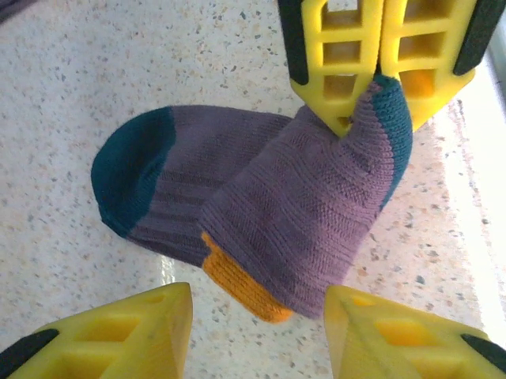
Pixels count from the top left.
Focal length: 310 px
Edge to edge, the sock @ (288, 223) spans 51 millimeters.
A ruler laid along the sock @ (288, 223) would read about 90 millimeters.
